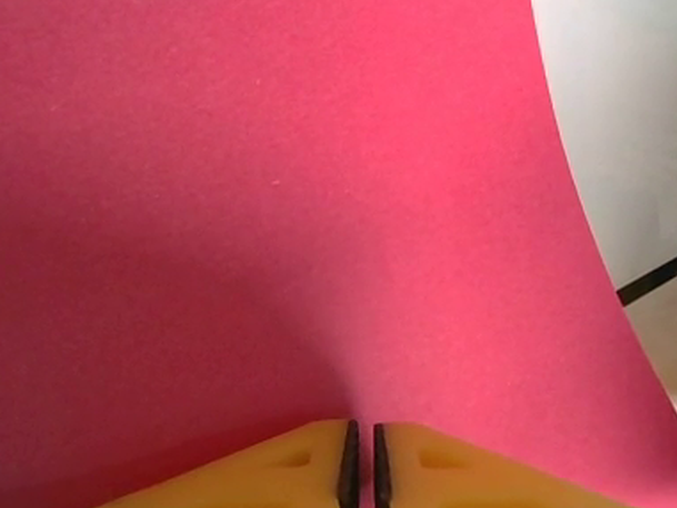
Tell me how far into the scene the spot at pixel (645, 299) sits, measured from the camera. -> It's 5.3 in away.
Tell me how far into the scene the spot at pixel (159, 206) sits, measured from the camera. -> It's 3.2 in away.
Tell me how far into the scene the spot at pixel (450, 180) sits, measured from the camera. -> It's 4.1 in away.
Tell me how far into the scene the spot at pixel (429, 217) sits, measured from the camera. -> It's 4.0 in away.
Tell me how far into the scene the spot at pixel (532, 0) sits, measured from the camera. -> It's 4.2 in away.
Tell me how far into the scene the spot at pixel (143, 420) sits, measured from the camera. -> It's 3.3 in away.
